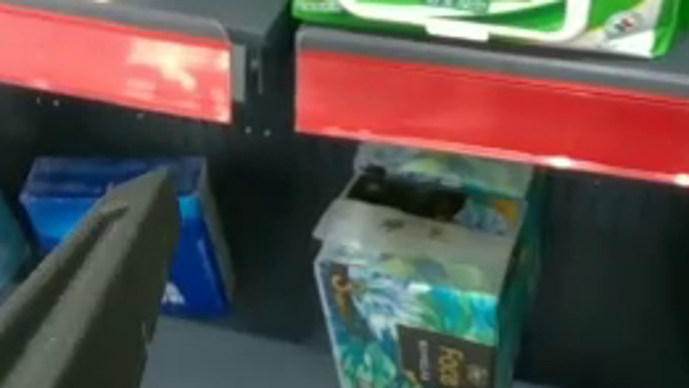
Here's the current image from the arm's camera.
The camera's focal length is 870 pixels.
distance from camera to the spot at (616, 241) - 80 cm.
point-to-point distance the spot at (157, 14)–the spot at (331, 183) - 43 cm.
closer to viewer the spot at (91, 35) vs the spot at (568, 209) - The spot at (91, 35).
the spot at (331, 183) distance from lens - 86 cm.
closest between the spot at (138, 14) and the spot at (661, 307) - The spot at (138, 14).
